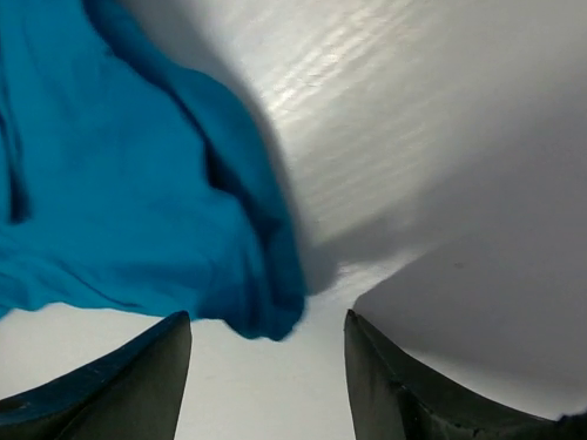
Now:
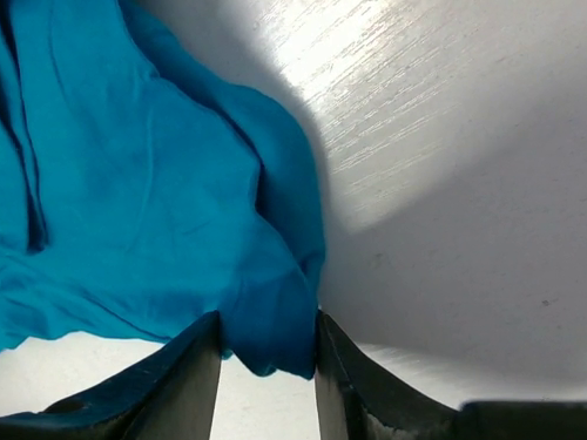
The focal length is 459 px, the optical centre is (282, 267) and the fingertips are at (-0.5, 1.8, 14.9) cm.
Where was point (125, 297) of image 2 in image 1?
[96, 268]
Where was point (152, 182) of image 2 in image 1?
[117, 157]
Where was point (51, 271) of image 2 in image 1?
[31, 242]
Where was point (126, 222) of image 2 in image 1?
[96, 195]
